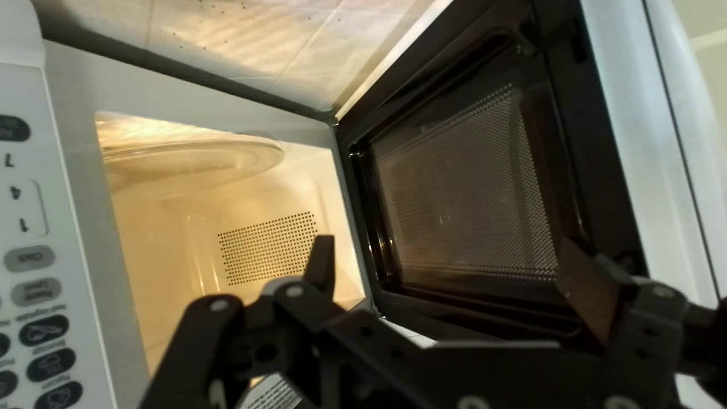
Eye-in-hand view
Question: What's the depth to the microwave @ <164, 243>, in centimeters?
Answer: 56 cm

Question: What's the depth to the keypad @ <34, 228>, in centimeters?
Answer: 15 cm

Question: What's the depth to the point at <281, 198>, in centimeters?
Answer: 54 cm

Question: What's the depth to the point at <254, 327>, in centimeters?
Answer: 11 cm

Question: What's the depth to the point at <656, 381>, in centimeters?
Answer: 8 cm

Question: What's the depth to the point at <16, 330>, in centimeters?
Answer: 14 cm

